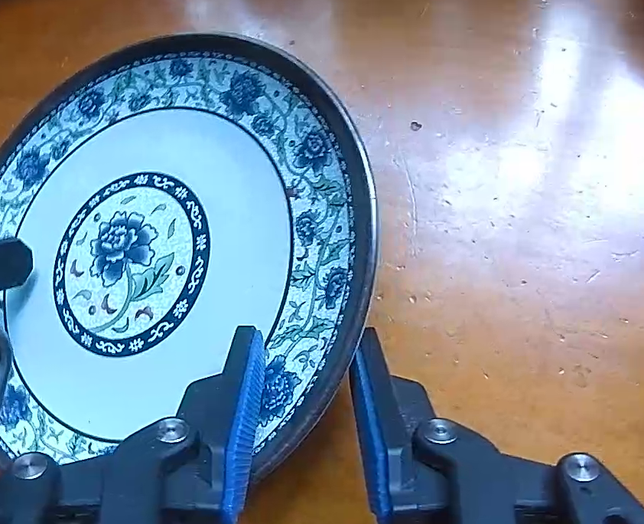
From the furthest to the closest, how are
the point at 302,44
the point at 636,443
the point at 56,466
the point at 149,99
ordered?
1. the point at 302,44
2. the point at 149,99
3. the point at 636,443
4. the point at 56,466

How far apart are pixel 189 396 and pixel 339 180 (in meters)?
0.072

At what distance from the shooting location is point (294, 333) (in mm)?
125

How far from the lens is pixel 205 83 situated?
0.156 metres

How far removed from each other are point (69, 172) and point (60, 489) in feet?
0.441

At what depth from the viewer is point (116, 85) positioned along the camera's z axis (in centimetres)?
16.3

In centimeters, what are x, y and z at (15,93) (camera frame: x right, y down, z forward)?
(-18.7, -9.9, 22.9)

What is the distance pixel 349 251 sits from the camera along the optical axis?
124 millimetres

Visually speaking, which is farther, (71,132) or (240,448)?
(71,132)

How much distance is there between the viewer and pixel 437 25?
0.578 feet

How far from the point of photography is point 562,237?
135 mm

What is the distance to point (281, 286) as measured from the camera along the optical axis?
0.134m

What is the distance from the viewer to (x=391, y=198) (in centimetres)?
15.2

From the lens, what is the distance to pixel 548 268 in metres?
0.133

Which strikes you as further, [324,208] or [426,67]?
[426,67]

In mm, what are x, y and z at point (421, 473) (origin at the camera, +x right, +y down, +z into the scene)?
(17, 37, 75)

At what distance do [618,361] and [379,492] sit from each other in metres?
0.090

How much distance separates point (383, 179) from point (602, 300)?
0.268 feet

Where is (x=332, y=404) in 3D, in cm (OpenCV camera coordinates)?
(0.3, 4.2, 13.4)

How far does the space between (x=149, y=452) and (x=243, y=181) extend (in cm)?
9.5

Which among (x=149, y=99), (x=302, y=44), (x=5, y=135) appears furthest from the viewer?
(x=5, y=135)

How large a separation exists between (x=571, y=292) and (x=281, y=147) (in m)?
0.100
